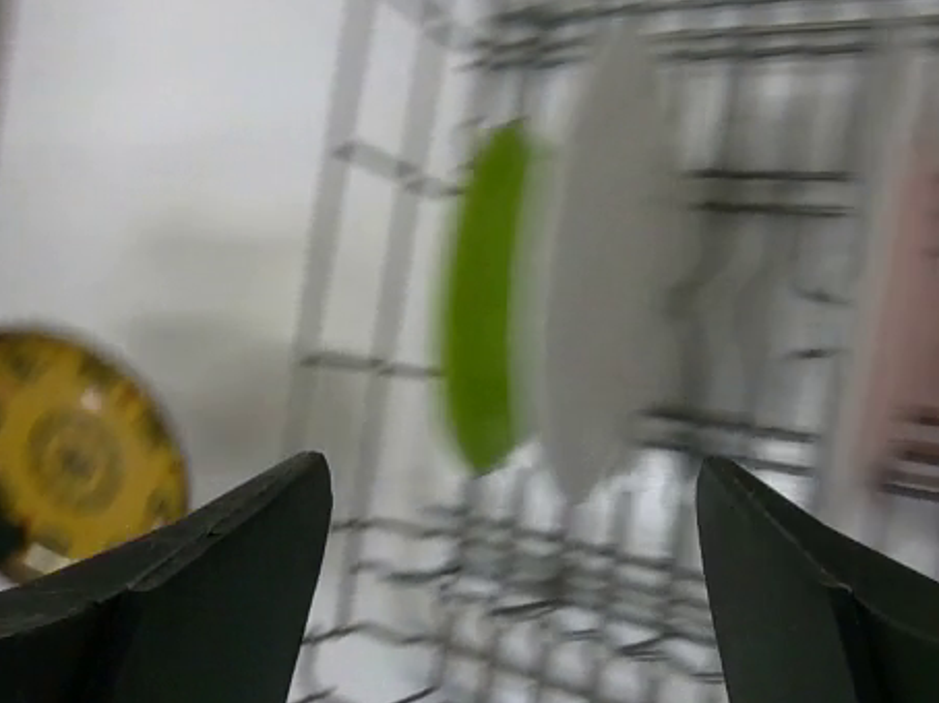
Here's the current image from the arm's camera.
L/R offset to the white plate at (602, 253) from the tips? Use a full sentence. In the left-right direction, the white plate at (602, 253) is displaced from the claw by 24mm right.
How much more forward travel do the fingers need to be level with the dish rack at (511, 644)? Use a full sentence. Ignoring sideways offset, the dish rack at (511, 644) is ahead of the fingertips along the gripper's pointing direction by 79mm.
What forward distance along the gripper's axis separates the fingertips from the white plate at (602, 253)? Use a full sentence. The approach depth from the fingertips to the white plate at (602, 253) is about 112mm.
